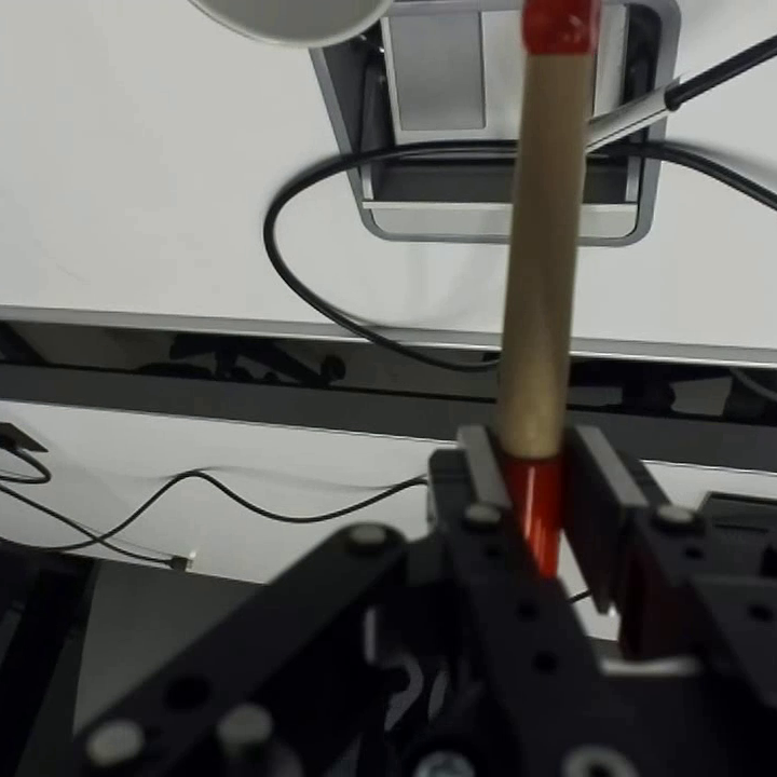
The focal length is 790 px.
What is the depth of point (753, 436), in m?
0.653
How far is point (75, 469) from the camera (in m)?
1.003
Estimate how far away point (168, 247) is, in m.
0.537
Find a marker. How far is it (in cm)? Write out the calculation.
Pixel: (547, 248)
Endpoints: (506, 284), (573, 289)
Size in pixels = √((573 - 506)² + (289 - 284)²) = 67 px
True size ≈ 1.3 cm
Depth = focal length × true size / size in pixels = 790 × 1.3 / 67 = 15.3 cm
